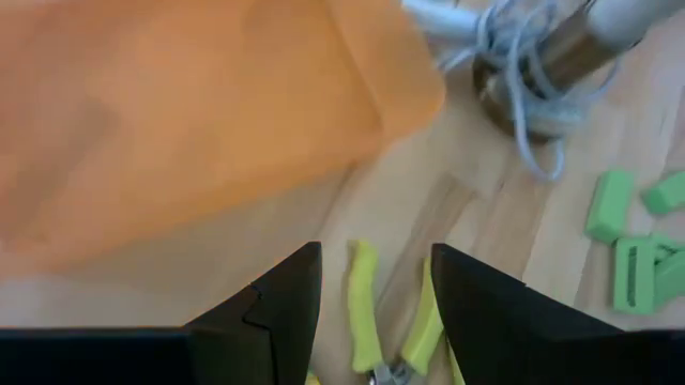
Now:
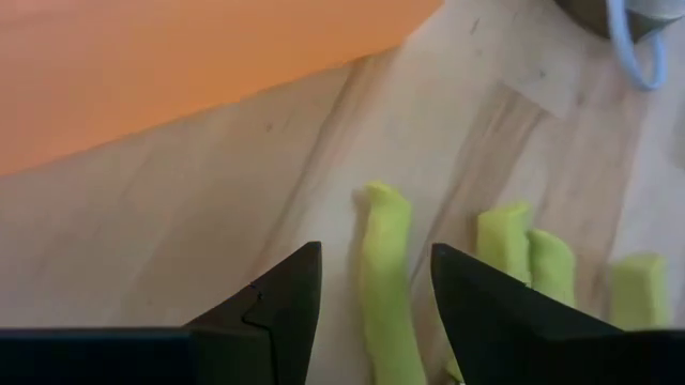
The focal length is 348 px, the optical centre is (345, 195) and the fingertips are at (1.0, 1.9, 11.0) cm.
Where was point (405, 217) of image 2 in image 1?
[375, 263]
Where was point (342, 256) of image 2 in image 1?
[337, 289]
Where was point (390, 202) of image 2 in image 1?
[366, 251]
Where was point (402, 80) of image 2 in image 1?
[380, 175]
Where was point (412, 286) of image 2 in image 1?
[378, 308]
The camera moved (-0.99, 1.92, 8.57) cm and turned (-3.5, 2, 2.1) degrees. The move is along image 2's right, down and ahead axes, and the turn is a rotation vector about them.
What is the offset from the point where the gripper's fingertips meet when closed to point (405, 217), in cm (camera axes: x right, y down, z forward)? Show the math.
Match in image 1: (375, 263)
Lens distortion: small
With the camera's turn undone = (375, 263) rotated by (3.5, -2, -2.1) degrees = (365, 240)
Shift in x = 365 - 405 = -40 px
Pixels from centre = 365 - 345 = 20 px
Depth = (focal length * move right - pixels from centre * move ahead) / shift = (348 * (-0.99) - 20 * 8.57) / (-40) = (-344.52 - 171.4) / (-40) = -515.92 / (-40) = 12.9 cm
Right of the camera = (x - centre x) * depth / focal length = (405 - 345) * 12.9 / 348 = 2.2 cm
Down from the camera = (y - centre y) * depth / focal length = (217 - 195) * 12.9 / 348 = 0.8 cm
Offset = (right, down, depth) - fingertips = (2.2, 0.8, 12.9) - (1.0, 1.9, 11.0) = (1.2, -1.1, 1.9) cm
Would the fingertips close on that exact spot? no
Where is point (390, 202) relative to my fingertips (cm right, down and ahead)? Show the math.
Match in image 1: (366, 251)
Lens distortion: small
With the camera's turn undone = (366, 251) rotated by (3.5, -2, -2.1) degrees = (355, 229)
Shift in x = 355 - 390 = -35 px
Pixels from centre = 355 - 345 = 10 px
Depth = (focal length * move right - pixels from centre * move ahead) / shift = (348 * (-0.99) - 10 * 8.57) / (-35) = (-344.52 - 85.7) / (-35) = -430.22 / (-35) = 12.3 cm
Right of the camera = (x - centre x) * depth / focal length = (390 - 345) * 12.3 / 348 = 1.6 cm
Down from the camera = (y - centre y) * depth / focal length = (202 - 195) * 12.3 / 348 = 0.2 cm
Offset = (right, down, depth) - fingertips = (1.6, 0.2, 12.3) - (1.0, 1.9, 11.0) = (0.6, -1.7, 1.3) cm
Would the fingertips close on that exact spot? no
